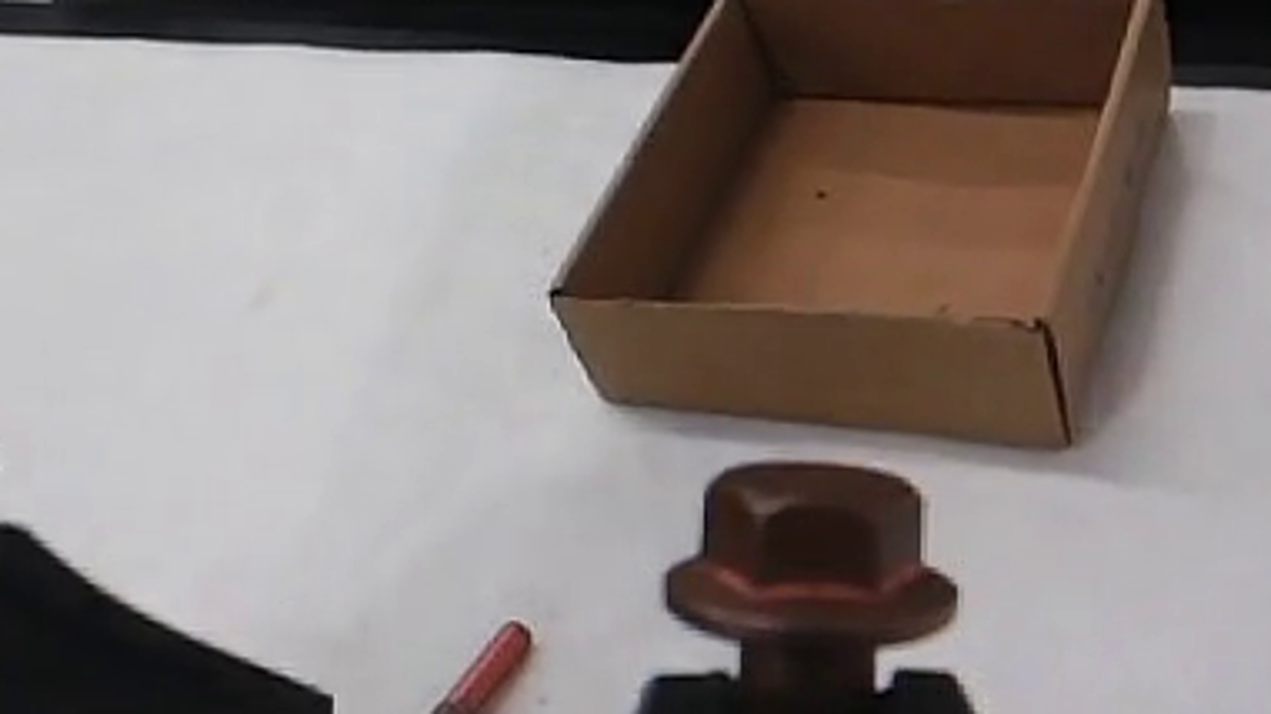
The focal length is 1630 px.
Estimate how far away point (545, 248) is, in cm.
54.8
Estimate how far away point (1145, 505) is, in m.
0.423
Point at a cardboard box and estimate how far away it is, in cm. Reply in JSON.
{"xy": [862, 211], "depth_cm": 52.1}
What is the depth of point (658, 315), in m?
0.447
